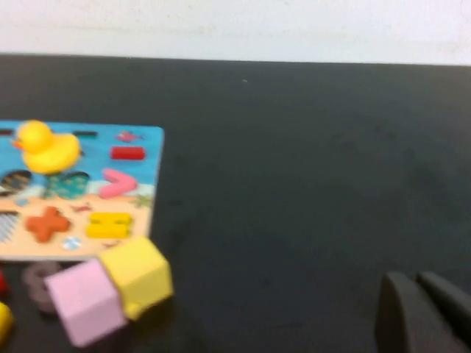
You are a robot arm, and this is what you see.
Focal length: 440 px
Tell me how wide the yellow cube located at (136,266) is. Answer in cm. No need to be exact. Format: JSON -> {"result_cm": 4}
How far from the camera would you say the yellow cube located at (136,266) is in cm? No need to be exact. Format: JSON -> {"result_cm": 29}
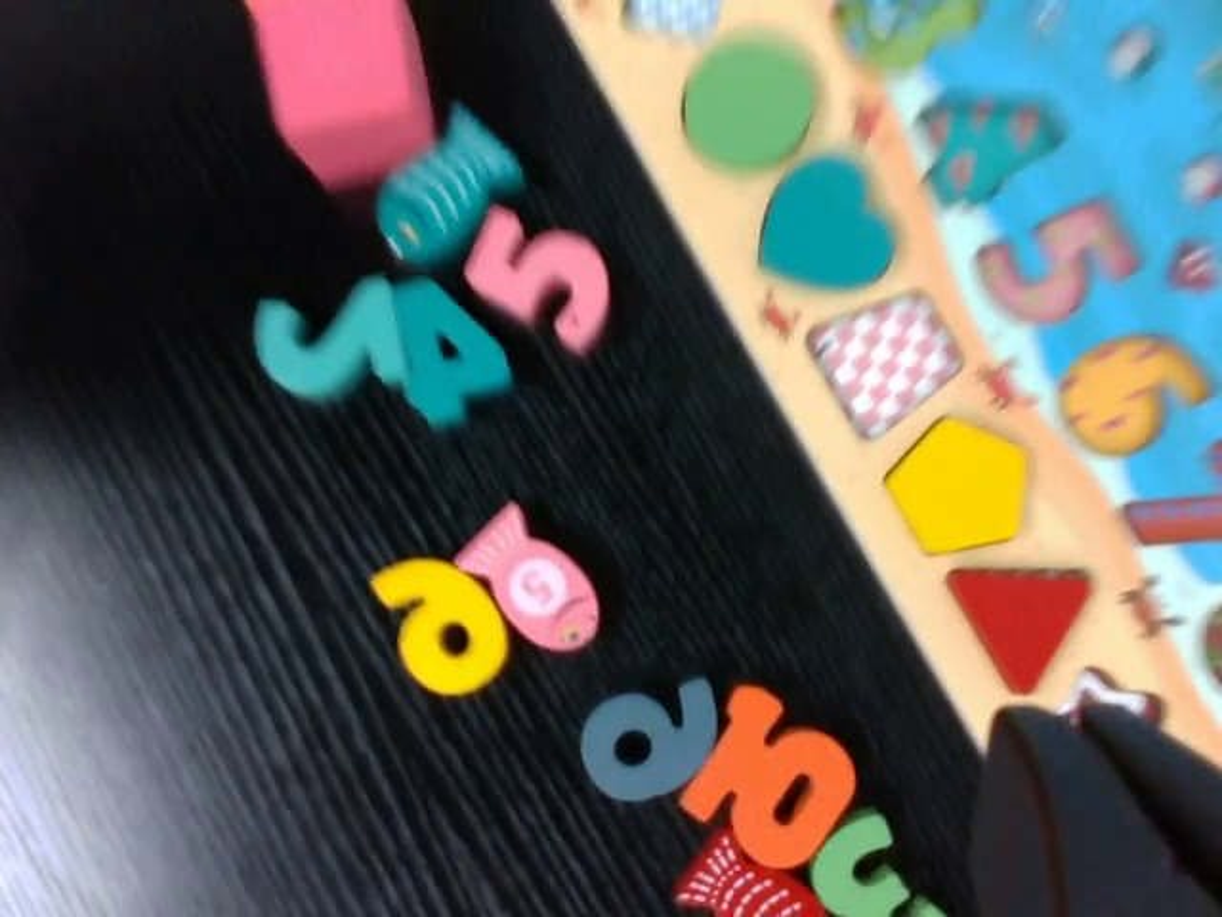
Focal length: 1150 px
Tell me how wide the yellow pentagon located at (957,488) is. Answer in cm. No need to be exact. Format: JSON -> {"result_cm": 4}
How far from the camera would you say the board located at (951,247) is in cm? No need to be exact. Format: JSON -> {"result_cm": 32}
